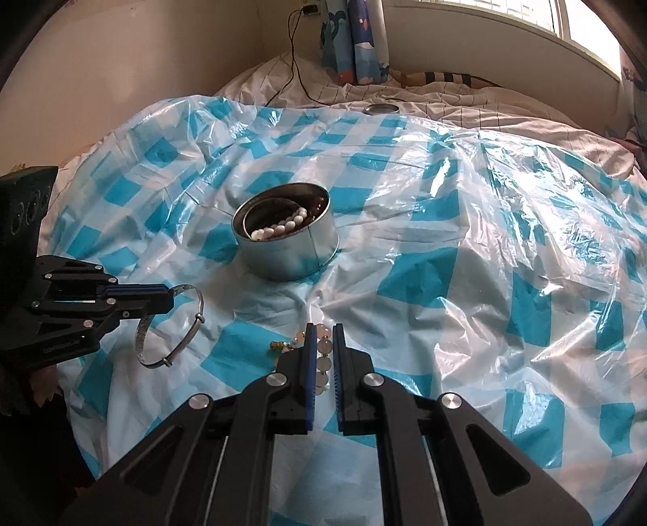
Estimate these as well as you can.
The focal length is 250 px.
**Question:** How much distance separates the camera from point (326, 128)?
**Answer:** I'd say 502 mm.

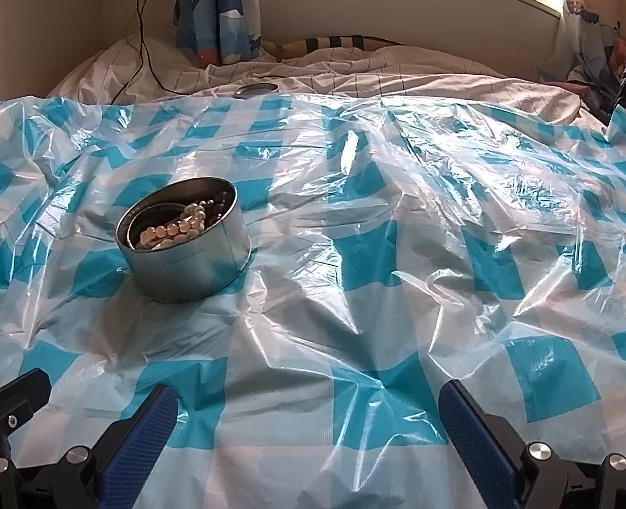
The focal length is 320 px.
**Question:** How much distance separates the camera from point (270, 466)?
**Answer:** I'd say 118 mm.

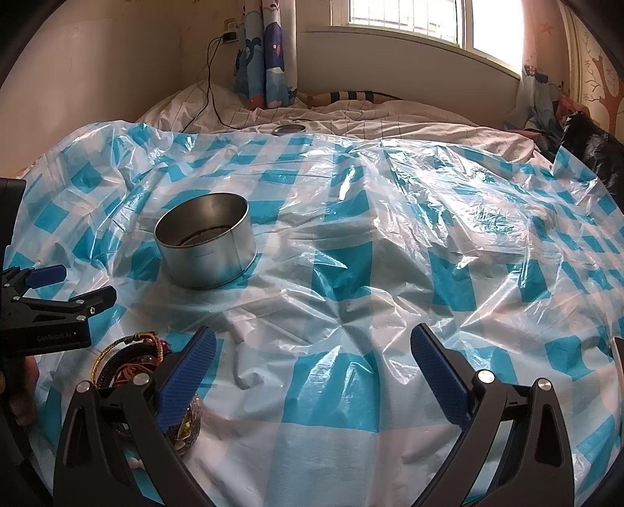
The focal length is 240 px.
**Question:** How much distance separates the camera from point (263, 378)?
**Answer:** I'd say 139 mm.

